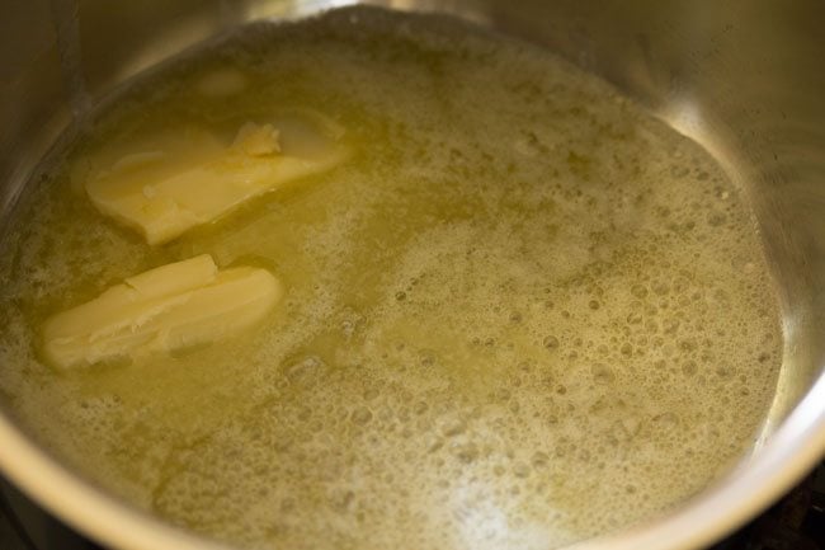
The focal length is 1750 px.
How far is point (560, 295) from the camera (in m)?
0.41
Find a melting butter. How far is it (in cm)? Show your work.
Position in the image: (204, 172)
Endpoints: (90, 197), (344, 146)
Size in the image = sqrt((344 - 90)^2 + (197 - 146)^2) = 259 px
Actual size ≈ 6.2 cm
Distance = focal length * actual size / size in the image = 1750 * 6.2 / 259 = 41.9 cm
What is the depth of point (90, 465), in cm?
37.2
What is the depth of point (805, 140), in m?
0.44
